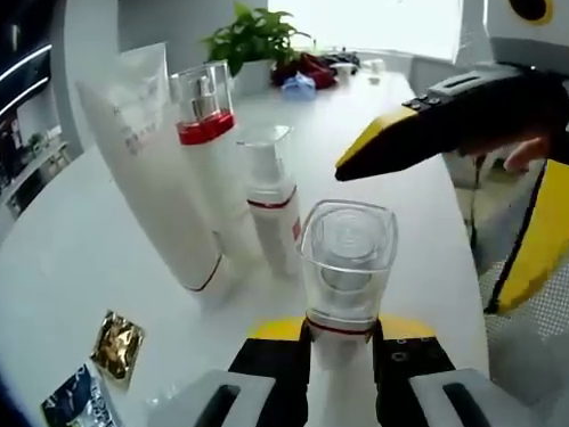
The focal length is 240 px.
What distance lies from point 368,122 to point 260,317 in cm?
46.0

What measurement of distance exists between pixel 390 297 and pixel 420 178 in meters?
0.202

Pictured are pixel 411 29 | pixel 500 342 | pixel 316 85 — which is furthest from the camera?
pixel 411 29

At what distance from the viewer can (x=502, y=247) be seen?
16.0cm

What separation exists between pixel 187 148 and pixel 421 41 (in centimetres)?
219.4

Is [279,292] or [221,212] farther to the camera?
[279,292]

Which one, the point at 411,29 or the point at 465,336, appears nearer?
the point at 465,336

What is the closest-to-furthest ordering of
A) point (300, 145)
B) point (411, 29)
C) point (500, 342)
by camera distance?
point (500, 342)
point (300, 145)
point (411, 29)

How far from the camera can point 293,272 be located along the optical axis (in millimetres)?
192

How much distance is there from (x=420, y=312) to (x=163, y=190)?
19.6 centimetres

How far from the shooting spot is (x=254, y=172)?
0.453 feet

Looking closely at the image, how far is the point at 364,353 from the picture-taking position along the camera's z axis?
14.1cm

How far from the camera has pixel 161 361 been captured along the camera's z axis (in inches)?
5.87

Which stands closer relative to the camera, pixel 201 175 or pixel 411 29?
pixel 201 175

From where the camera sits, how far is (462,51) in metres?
1.221

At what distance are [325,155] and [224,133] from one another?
0.245 meters

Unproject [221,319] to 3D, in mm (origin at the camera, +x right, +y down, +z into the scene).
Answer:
(-54, 84, 178)

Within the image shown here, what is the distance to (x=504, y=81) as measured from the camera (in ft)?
0.240

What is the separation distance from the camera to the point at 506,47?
6.6cm

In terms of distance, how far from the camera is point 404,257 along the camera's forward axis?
7.85 inches

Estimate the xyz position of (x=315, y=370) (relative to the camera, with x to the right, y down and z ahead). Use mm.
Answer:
(16, 107, 138)

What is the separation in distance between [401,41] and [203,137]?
7.069ft

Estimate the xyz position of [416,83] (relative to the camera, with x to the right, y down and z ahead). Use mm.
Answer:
(695, -735, 1048)
